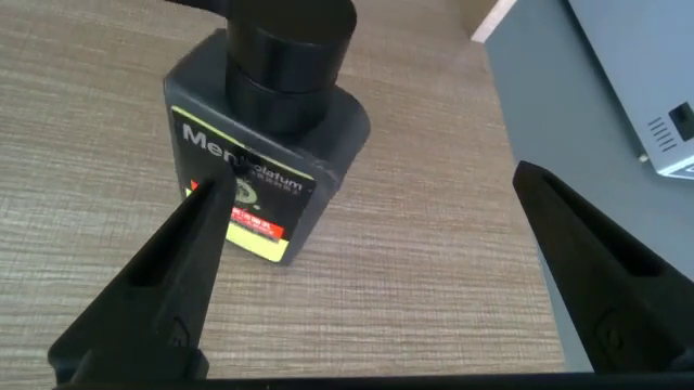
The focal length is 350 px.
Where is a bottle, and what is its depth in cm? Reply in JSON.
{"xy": [264, 117], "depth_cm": 9.8}
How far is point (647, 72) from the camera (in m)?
1.498
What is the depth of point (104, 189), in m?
0.180
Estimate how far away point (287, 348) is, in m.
0.173
